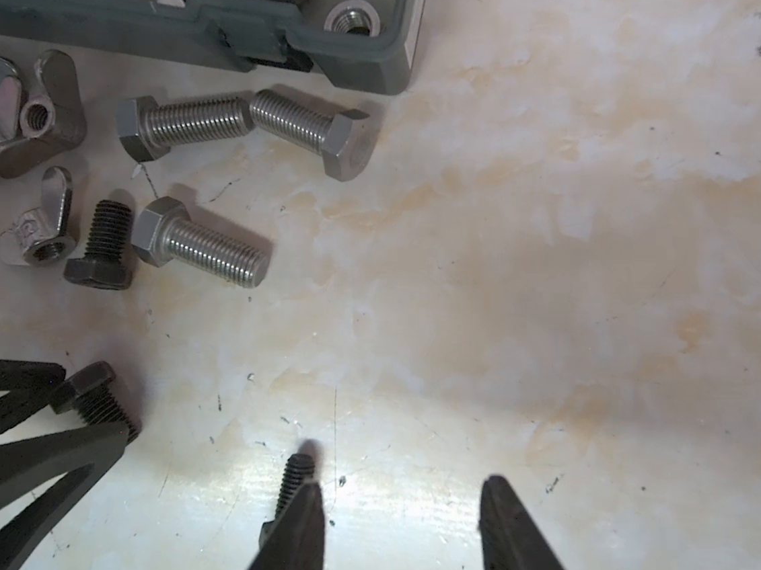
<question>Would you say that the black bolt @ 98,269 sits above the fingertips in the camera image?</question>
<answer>yes</answer>
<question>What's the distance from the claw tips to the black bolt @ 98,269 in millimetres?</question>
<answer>164</answer>
